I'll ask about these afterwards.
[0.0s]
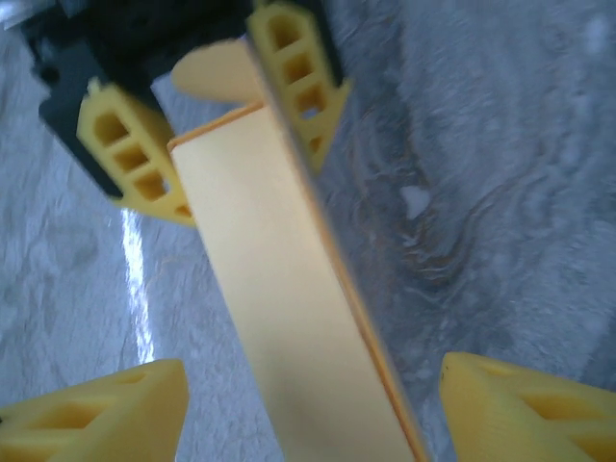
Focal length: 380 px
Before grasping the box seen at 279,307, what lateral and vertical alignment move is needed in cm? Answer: left: 1.0 cm; up: 0.0 cm
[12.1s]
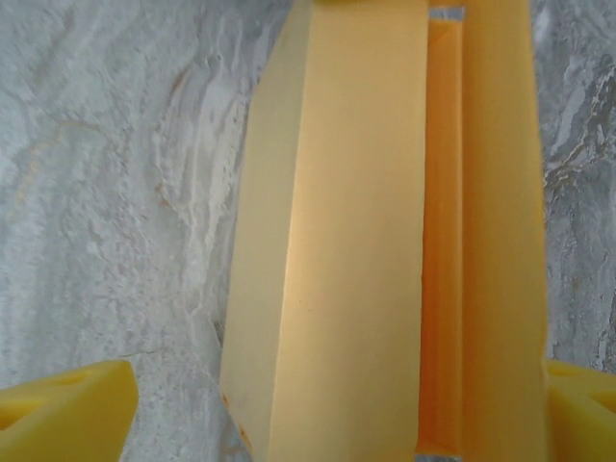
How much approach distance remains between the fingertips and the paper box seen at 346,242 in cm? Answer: 1.9 cm
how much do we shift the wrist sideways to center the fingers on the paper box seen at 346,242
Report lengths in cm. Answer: right: 0.9 cm
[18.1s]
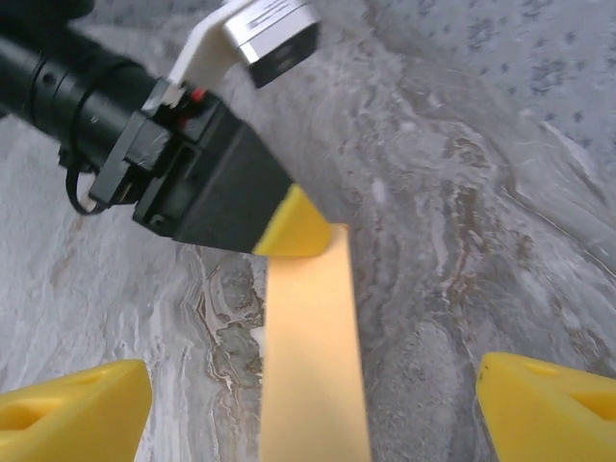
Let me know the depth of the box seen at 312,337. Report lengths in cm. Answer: 16.3 cm
